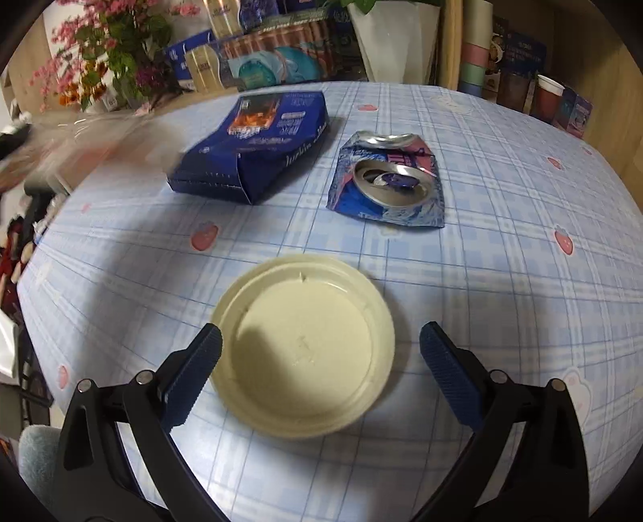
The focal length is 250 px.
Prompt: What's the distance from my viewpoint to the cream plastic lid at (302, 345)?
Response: 4.7 in.

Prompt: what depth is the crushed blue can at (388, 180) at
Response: 5.5 in.

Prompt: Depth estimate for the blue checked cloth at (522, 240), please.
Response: 5.4 in.

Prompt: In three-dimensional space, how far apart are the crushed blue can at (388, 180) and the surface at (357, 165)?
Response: 0.8 in.

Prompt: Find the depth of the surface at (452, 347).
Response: 3.2 in.

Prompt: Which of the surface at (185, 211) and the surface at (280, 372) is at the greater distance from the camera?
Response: The surface at (185, 211).

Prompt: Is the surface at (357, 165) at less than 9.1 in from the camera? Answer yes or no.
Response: Yes.

